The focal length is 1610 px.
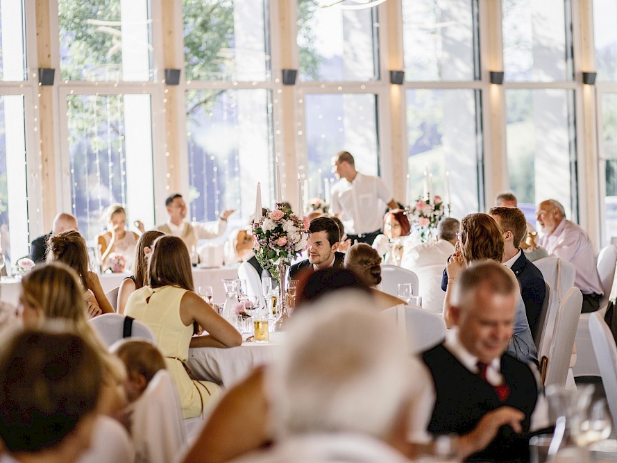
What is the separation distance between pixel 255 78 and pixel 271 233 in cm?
1060

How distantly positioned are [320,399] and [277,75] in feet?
58.5

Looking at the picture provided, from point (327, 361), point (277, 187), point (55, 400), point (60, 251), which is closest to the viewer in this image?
point (327, 361)

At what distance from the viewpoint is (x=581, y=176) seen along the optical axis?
71.9ft

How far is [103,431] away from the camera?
373cm

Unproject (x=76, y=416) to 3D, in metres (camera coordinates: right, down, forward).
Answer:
(-0.45, 0.36, 3.13)

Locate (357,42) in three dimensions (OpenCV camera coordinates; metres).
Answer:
(0.63, -2.44, 20.82)

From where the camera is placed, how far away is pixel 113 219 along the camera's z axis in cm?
1635

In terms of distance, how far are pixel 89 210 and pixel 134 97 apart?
4.87 feet

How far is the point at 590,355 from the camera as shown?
12.9 meters

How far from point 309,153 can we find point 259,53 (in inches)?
56.0

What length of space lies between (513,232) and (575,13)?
44.3ft

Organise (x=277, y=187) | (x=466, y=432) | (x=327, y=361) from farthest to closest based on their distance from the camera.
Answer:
(x=277, y=187), (x=466, y=432), (x=327, y=361)

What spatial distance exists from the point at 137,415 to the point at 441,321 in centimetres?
367

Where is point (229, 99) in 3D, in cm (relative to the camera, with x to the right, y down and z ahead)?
(-98, -164, 1998)

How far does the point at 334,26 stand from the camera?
20625 mm

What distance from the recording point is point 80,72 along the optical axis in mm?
18999

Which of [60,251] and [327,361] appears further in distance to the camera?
[60,251]

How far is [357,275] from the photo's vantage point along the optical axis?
4695 mm

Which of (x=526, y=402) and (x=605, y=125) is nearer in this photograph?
(x=526, y=402)

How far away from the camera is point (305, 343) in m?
2.45

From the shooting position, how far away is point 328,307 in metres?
2.59
